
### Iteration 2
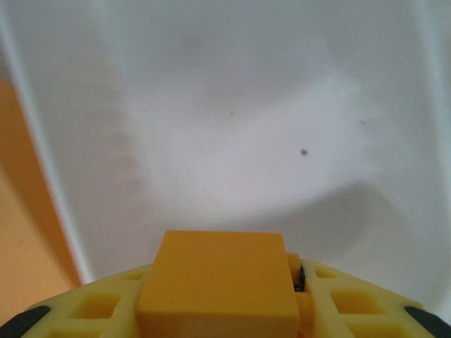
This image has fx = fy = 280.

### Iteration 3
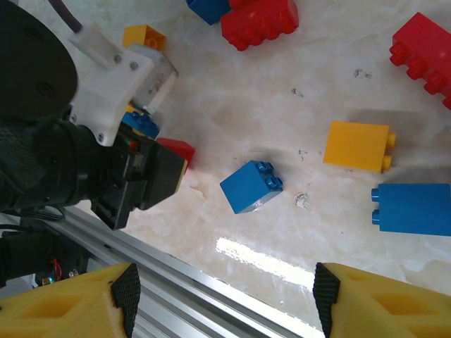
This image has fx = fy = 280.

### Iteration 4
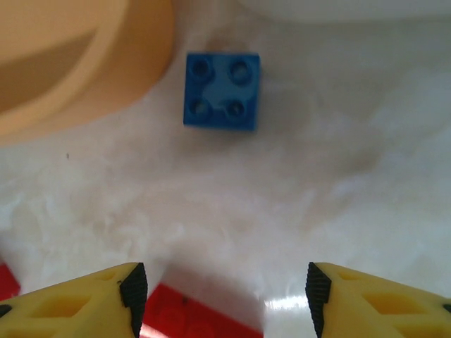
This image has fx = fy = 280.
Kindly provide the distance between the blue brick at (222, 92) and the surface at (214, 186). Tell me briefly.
Looks like 4.9 cm.
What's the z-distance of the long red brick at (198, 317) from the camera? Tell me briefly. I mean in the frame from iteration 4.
I'd estimate 13.9 cm.
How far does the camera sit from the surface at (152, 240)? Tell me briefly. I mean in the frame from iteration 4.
The surface at (152, 240) sits about 15.2 cm away.
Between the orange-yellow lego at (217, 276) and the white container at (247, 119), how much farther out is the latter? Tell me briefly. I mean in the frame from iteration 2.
Looks like 10.1 cm.
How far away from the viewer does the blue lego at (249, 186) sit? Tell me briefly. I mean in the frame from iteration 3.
23.4 cm from the camera.
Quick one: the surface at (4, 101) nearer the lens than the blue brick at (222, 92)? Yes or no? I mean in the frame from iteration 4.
No.
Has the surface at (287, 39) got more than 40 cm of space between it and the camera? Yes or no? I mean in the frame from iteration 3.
No.
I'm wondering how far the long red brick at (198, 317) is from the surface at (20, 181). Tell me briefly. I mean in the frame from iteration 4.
I get 12.9 cm.
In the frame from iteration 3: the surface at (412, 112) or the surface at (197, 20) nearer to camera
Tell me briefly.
It looks like the surface at (412, 112) is nearer.
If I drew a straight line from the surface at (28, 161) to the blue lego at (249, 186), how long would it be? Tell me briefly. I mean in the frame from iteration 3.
Straight line: 15.4 cm.
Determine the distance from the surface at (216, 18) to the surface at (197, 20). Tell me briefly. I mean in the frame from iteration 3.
~3.4 cm
